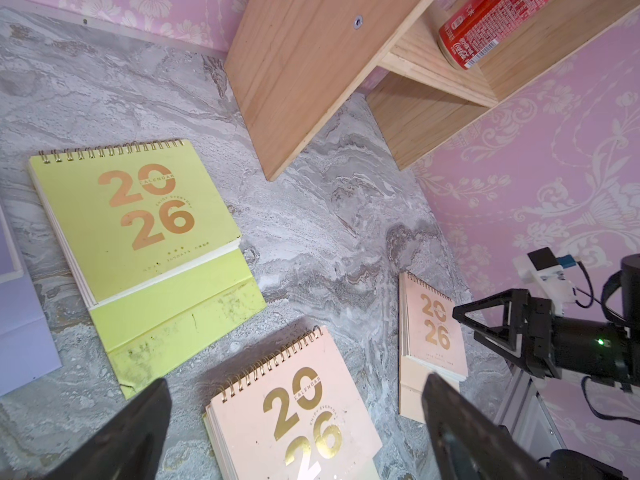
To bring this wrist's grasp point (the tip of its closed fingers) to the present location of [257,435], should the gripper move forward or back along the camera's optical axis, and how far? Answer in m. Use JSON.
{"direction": "forward", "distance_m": 0.140}

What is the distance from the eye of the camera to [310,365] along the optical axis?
0.964 ft

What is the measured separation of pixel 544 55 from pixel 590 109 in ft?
0.561

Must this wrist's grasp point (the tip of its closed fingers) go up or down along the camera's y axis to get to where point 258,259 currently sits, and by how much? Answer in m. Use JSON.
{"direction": "up", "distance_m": 0.027}

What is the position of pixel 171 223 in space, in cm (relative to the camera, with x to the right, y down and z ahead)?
(-15.7, -1.7, 27.1)

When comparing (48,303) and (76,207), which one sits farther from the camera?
(76,207)

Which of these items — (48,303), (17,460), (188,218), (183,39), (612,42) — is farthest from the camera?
(612,42)

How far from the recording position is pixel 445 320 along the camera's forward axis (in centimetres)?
51.8

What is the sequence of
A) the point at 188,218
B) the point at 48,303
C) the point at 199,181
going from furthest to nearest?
the point at 199,181
the point at 188,218
the point at 48,303

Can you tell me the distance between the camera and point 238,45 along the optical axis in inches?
14.98

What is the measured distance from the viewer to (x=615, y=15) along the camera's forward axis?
406 millimetres

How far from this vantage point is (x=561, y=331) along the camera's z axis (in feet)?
1.088

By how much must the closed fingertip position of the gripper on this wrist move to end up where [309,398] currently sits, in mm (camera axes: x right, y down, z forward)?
(-4, 103, 182)

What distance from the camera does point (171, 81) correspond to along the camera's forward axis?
347mm

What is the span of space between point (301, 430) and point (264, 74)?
1.291ft

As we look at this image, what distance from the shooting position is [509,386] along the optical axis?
1.990 feet

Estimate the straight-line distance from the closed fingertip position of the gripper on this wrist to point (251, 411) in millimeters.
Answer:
183

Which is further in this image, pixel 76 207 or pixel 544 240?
pixel 544 240

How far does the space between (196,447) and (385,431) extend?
0.246 m

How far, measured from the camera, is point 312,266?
1.274 ft

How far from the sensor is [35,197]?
218 mm

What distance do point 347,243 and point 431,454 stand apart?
0.308 metres

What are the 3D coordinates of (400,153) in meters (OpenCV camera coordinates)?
(0.187, -0.193, 0.652)

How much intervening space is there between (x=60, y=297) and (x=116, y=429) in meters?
0.216

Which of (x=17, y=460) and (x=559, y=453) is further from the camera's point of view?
(x=559, y=453)

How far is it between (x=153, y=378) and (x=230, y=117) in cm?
32.9

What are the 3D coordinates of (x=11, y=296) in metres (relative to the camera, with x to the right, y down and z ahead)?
(-0.235, 0.040, 0.185)
